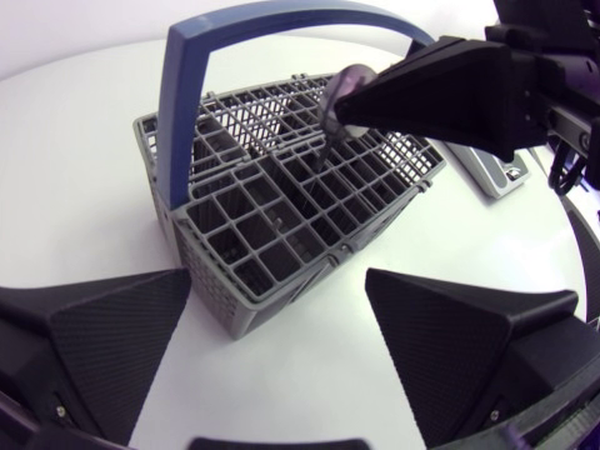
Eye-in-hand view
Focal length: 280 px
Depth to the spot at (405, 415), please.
The spot at (405, 415) is at a depth of 212 mm.
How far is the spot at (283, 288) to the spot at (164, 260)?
The vector from the spot at (283, 288) to the spot at (164, 260) has a length of 155 mm.
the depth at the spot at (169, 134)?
The spot at (169, 134) appears at a camera distance of 97 mm.
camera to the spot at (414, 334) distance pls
The spot at (414, 334) is at a depth of 76 mm.
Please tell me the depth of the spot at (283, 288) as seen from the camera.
Along the camera's viewing axis, the spot at (283, 288) is 128 mm out.
